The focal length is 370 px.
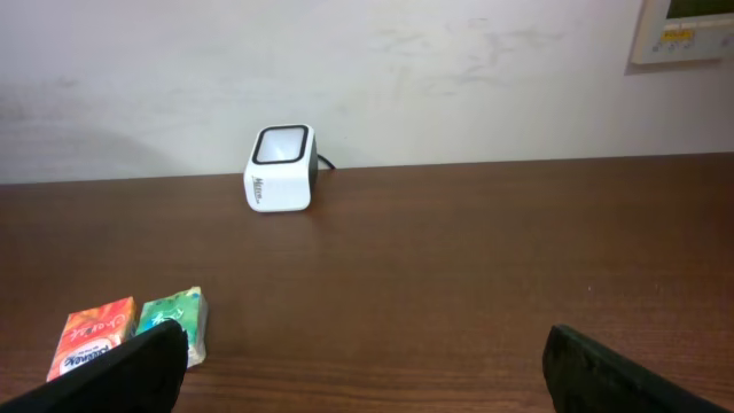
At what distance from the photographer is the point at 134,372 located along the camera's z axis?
0.243 feet

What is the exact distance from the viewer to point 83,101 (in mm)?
615

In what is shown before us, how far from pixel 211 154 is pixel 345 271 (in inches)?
15.09

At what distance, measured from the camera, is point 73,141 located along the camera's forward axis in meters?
0.655

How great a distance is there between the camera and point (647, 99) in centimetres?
53.5

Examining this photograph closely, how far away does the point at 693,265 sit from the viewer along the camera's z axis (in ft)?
1.170

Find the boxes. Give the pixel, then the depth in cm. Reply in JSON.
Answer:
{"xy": [93, 336], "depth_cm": 30.5}

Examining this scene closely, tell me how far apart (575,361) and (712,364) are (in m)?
0.287

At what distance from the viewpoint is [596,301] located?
32.7cm

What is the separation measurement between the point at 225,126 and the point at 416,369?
0.499 metres

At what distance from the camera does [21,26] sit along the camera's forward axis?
0.563 metres

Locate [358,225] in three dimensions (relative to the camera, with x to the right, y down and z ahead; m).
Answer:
(-0.007, 0.026, 0.472)

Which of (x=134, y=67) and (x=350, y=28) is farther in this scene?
(x=134, y=67)

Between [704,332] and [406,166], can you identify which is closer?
[704,332]

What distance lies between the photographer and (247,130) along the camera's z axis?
61.5 centimetres

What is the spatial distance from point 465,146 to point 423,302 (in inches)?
12.97

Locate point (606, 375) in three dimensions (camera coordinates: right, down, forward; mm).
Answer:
(47, 33, 71)
